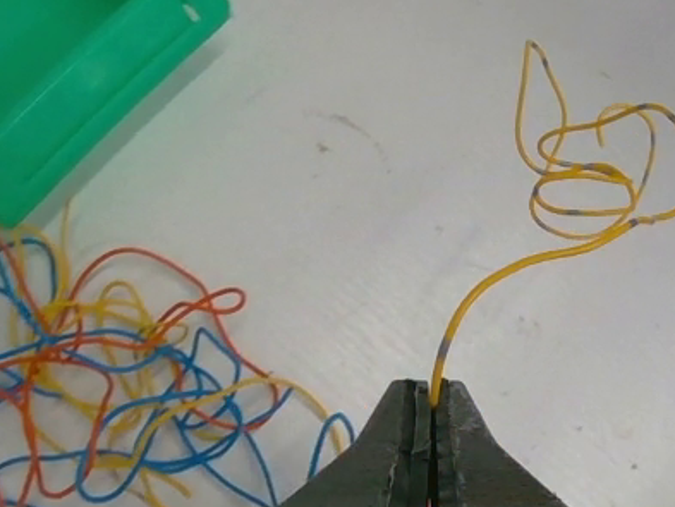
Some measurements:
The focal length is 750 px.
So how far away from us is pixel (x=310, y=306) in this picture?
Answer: The camera sees pixel (x=310, y=306) at a depth of 31.2 cm.
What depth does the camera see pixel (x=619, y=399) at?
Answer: Looking through the camera, pixel (x=619, y=399) is about 31.2 cm away.
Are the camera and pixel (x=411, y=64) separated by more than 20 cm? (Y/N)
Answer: Y.
